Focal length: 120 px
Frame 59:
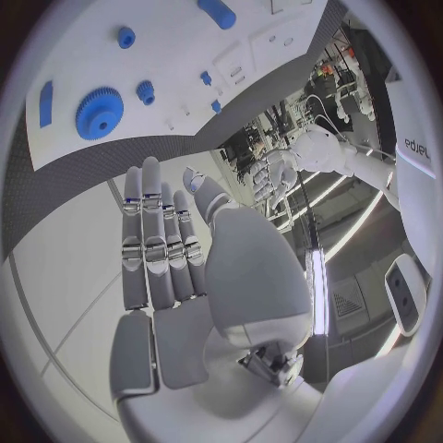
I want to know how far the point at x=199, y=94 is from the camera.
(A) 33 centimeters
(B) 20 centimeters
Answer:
B
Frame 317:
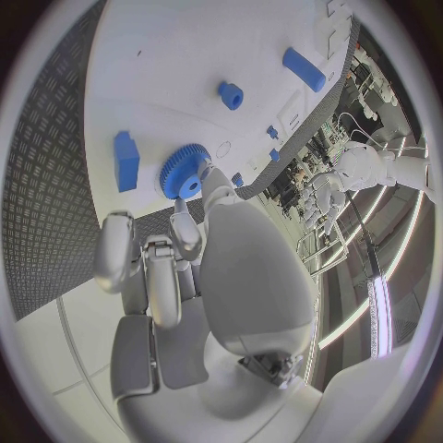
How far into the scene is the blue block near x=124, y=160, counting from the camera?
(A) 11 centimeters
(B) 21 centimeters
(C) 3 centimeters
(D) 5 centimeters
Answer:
D
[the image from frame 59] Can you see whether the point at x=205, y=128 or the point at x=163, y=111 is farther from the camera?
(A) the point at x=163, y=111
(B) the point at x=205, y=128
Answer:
B
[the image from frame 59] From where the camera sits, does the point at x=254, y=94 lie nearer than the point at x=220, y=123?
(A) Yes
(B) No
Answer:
A
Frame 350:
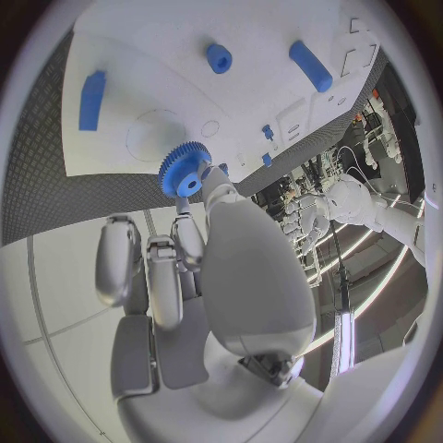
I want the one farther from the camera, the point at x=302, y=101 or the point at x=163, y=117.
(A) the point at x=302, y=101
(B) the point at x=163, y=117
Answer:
A
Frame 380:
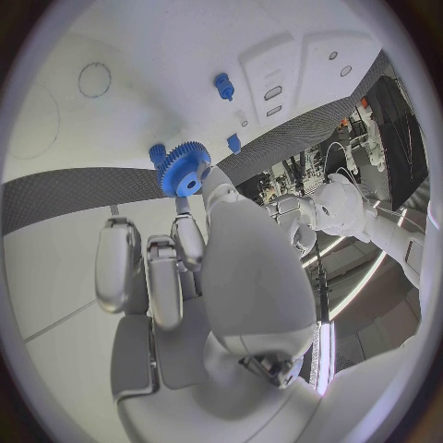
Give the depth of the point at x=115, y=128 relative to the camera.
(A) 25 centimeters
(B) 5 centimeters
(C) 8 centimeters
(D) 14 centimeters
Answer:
C
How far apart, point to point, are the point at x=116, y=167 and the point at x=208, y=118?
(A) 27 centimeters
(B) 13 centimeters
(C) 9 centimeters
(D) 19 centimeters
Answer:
B
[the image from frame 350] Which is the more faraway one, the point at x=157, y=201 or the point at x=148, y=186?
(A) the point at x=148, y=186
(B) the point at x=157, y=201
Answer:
B
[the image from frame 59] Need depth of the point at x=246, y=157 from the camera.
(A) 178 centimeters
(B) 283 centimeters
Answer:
A
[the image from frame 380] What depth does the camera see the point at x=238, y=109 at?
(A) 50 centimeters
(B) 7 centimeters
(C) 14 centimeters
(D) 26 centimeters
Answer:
C
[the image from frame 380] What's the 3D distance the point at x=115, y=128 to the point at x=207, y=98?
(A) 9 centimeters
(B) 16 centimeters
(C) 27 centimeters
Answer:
A
